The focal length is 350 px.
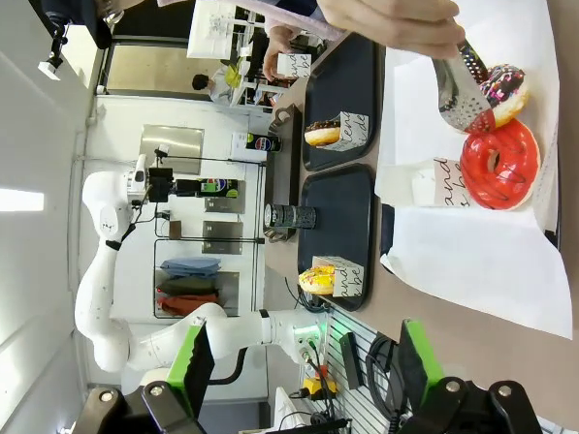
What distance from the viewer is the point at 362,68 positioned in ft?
2.023

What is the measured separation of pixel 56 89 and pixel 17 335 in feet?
8.726

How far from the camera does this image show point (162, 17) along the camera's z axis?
171.47 inches

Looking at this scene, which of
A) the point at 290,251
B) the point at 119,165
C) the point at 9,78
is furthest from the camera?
the point at 119,165

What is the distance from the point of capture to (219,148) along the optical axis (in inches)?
178.77

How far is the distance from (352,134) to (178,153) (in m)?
4.189

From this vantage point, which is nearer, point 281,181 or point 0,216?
point 281,181

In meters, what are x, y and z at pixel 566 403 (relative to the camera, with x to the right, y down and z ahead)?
(0.253, 0.168, 0.213)

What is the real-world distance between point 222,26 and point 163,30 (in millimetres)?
2605

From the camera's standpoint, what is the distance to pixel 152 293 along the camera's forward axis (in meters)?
4.285

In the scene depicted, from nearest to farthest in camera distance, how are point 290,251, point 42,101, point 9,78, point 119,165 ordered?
point 290,251 < point 9,78 < point 42,101 < point 119,165

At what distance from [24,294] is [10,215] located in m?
0.796

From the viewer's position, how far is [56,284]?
11.057 feet

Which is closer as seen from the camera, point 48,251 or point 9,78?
point 9,78

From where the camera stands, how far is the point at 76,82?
3.631m

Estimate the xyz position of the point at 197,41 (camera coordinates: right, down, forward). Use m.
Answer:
(-0.719, -1.375, 2.443)

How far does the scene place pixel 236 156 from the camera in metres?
4.517

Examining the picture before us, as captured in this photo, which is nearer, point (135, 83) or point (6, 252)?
point (6, 252)

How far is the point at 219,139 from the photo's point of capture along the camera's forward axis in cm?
454.4

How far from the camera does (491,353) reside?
1.045 ft

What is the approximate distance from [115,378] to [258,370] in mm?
1957

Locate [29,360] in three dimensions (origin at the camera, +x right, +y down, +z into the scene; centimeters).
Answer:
(-262.0, 141.4, 261.7)

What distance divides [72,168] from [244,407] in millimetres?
3886
